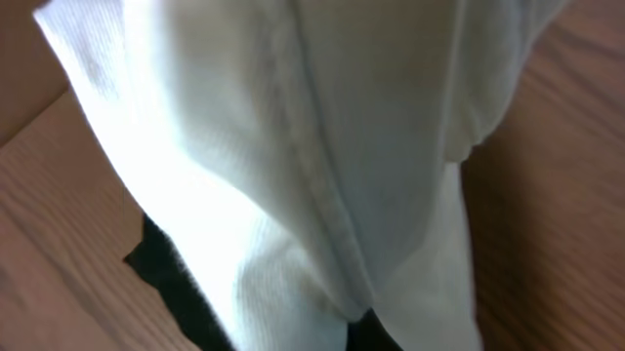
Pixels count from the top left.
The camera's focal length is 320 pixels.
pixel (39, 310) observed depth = 253 mm
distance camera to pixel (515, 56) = 298 mm
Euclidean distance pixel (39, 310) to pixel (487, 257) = 362 mm
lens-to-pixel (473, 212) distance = 261 mm
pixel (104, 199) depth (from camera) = 280 mm
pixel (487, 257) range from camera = 250 mm
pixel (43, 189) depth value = 286 mm
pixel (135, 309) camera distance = 249 mm
